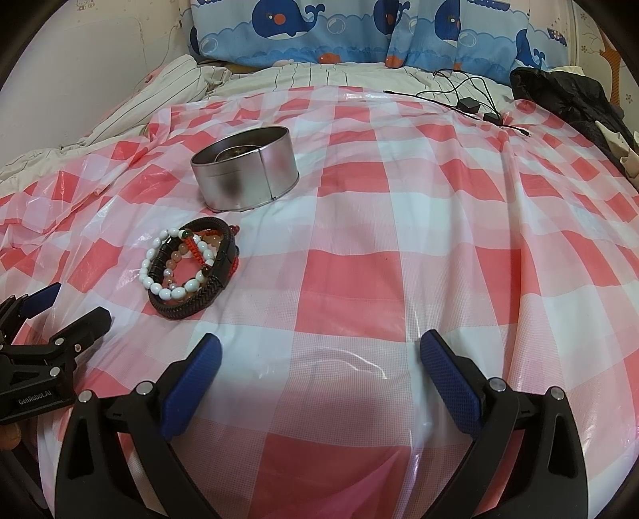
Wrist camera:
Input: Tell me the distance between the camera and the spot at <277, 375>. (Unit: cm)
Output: Around 10.2 centimetres
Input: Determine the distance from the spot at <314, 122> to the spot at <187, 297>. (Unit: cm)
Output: Around 30.8 centimetres
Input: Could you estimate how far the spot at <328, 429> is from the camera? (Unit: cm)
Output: Around 8.4 centimetres
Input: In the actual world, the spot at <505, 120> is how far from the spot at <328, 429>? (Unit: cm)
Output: Around 72.8 centimetres
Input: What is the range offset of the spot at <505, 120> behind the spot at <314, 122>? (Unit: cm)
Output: Around 9.0 centimetres
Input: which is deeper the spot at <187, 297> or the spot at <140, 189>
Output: The spot at <140, 189>
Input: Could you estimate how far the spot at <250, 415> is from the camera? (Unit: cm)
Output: Around 8.9 centimetres
